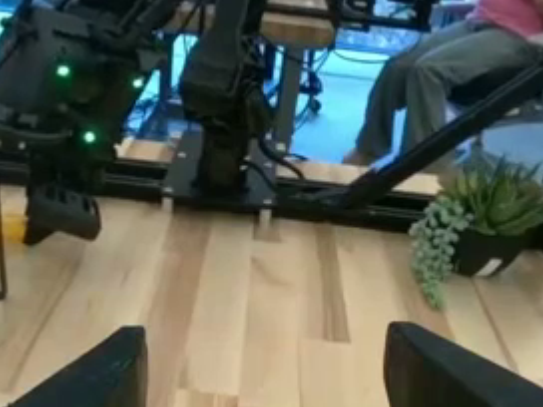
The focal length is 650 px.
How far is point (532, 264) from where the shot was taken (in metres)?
0.72

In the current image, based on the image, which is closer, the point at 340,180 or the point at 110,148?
the point at 110,148

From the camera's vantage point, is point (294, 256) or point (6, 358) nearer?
point (6, 358)

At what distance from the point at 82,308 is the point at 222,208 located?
9.02 inches

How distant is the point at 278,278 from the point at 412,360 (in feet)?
1.72

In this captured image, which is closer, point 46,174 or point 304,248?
point 46,174

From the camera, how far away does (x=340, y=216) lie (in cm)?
73.7

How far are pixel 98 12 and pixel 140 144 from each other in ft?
1.22

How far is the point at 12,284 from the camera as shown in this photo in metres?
0.54

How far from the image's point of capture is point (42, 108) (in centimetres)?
46.1

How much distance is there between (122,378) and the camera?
0.08 metres

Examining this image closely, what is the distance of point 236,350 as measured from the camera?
50.7cm

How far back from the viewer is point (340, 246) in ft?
2.26

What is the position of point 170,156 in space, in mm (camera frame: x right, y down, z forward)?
(-133, -60, 834)

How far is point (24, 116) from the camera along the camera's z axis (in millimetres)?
467

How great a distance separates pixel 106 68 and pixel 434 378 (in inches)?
17.63

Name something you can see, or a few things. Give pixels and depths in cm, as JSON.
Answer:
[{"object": "table", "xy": [230, 356], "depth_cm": 49.8}]

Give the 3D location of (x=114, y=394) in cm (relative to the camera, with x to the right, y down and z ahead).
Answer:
(-2.0, 2.4, 7.8)
